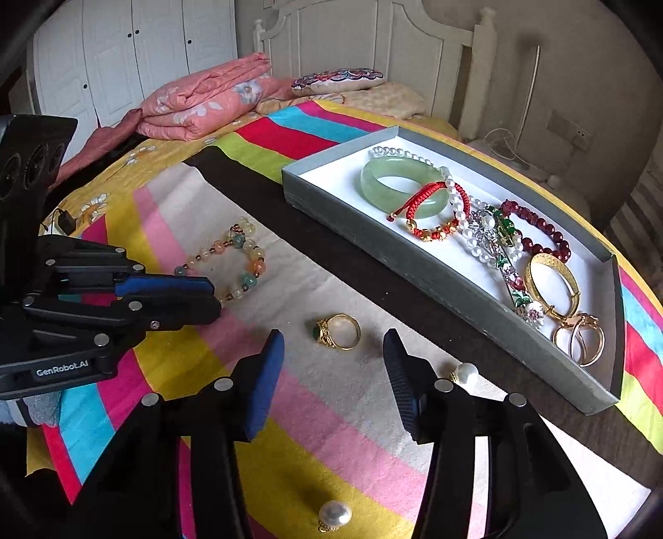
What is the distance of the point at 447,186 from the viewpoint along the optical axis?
177 millimetres

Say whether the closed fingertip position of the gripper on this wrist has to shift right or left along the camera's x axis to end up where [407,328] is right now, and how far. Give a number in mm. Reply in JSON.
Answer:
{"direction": "right", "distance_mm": 40}

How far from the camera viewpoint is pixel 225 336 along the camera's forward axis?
13.2 centimetres

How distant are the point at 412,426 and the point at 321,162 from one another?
204mm

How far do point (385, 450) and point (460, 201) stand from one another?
175 millimetres

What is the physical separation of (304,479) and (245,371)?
0.061m

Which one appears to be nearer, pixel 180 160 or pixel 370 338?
pixel 370 338

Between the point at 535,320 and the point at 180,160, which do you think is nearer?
the point at 535,320

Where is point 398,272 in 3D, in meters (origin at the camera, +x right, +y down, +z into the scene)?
(0.040, -0.001, 0.154)

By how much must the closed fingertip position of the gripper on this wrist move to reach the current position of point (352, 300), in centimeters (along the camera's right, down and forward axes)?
(1.0, -2.1, 1.9)

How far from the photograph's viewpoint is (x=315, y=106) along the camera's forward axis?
0.390m

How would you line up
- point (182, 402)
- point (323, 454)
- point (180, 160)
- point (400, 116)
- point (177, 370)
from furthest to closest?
1. point (400, 116)
2. point (180, 160)
3. point (177, 370)
4. point (323, 454)
5. point (182, 402)

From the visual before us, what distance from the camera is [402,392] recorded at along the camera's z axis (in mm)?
82

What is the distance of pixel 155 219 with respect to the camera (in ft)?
0.652

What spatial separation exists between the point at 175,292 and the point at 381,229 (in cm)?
11.8

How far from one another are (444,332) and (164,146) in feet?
3.740

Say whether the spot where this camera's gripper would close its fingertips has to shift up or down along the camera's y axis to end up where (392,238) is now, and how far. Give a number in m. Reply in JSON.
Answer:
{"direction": "up", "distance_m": 0.057}

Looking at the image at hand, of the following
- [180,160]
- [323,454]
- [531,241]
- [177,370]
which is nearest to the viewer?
[323,454]

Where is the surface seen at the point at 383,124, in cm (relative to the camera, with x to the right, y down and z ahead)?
(7.9, -23.5, 34.6)

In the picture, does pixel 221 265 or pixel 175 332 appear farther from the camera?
pixel 221 265

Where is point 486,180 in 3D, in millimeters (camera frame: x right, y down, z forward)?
(160, -98, 220)

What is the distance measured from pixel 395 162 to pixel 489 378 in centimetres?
19.6

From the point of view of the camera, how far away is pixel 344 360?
0.125 m

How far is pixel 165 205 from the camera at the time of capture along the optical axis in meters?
0.211

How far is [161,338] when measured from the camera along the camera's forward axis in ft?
0.421

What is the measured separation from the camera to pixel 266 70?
879mm

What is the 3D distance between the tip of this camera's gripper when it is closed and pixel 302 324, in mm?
22
